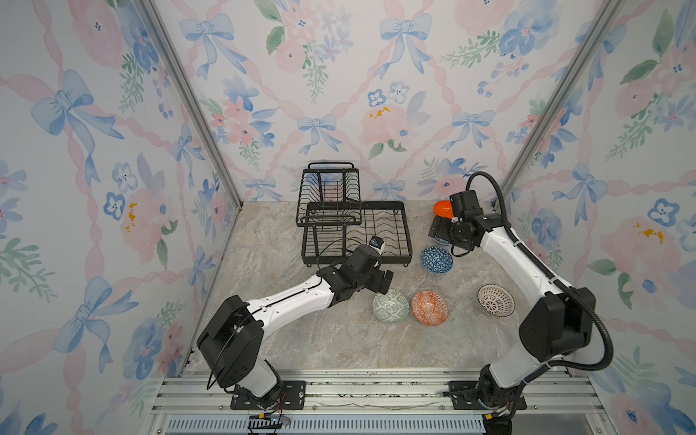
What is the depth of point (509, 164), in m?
1.107
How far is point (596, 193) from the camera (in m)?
0.758
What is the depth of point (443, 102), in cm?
91.4
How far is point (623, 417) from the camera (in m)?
0.686
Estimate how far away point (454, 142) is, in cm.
102.8
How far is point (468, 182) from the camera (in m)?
0.746
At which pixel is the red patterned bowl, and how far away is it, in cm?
(430, 309), 90.4 cm
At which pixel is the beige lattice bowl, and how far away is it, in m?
(492, 298), 0.924 m
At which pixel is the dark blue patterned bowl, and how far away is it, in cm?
(436, 260), 102.2 cm
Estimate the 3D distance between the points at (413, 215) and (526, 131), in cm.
51.1
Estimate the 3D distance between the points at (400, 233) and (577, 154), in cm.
62.1
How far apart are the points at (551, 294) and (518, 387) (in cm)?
29.3
